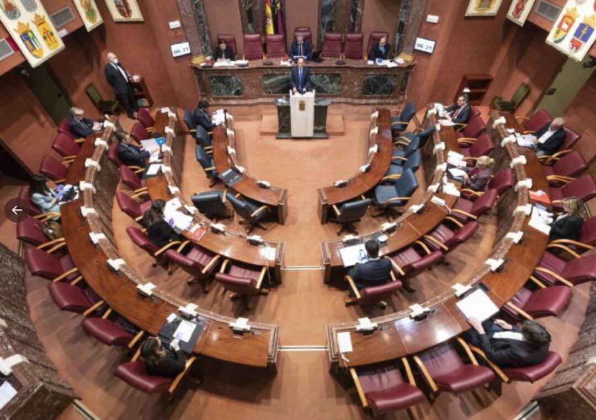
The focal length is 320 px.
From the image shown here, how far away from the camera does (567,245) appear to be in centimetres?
459

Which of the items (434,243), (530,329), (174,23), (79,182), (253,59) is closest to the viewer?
(530,329)

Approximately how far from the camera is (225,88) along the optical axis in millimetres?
8430

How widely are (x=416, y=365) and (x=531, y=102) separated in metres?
7.53

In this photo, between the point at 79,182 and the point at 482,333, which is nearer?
the point at 482,333

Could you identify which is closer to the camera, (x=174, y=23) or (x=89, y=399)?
(x=89, y=399)

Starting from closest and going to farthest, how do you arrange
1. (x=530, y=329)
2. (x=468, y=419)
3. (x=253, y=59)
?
(x=530, y=329) < (x=468, y=419) < (x=253, y=59)

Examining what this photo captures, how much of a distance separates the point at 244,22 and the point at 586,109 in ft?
27.7

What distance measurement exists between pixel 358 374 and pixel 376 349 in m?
0.39

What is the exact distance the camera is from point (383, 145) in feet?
21.4

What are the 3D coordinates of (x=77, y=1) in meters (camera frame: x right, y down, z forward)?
(-4.81, -4.54, 6.89)

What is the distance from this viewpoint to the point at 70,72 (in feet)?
24.8

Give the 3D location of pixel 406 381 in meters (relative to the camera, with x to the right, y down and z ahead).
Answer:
(1.29, 2.05, 3.77)

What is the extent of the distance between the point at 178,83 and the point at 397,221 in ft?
22.6

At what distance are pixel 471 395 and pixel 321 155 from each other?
5.31 m

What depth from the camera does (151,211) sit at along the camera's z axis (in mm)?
4719

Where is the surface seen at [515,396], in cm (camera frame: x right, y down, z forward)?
(266, 229, 388)

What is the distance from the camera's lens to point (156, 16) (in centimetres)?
728

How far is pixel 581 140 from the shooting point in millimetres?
6352

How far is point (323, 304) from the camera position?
4.82 metres

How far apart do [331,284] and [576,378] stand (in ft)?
9.83

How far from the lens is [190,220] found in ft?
16.4

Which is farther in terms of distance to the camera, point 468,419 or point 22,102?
point 22,102
